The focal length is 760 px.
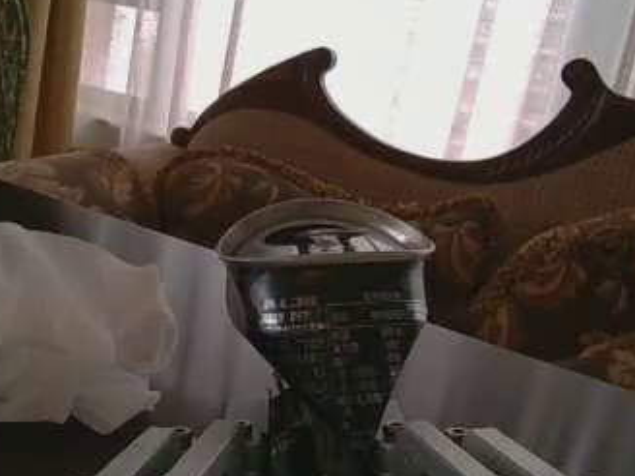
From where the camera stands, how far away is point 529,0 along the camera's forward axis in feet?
6.787

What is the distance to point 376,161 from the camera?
1.669 meters

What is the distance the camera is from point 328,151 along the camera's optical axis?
66.79 inches

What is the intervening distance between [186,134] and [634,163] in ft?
3.285

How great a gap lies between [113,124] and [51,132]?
0.219 metres

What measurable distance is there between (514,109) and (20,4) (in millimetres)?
1359

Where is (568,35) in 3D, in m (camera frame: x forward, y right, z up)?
(2.054, 0.664, 0.539)

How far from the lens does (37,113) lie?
2.621 meters

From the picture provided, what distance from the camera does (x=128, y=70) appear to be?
261.0cm

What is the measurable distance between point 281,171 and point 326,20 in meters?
0.887

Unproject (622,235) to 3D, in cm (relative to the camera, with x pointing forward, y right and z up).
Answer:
(130.4, 51.1, 0.5)

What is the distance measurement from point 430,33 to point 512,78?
0.860 feet

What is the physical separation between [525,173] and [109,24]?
1672 mm

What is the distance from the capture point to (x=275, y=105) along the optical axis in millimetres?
1755

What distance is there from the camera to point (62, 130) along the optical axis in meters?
2.644

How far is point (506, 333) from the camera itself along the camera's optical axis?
1.305 meters

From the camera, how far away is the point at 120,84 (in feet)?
8.653

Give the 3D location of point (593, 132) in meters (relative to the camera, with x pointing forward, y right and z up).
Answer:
(1.529, 0.543, 0.209)
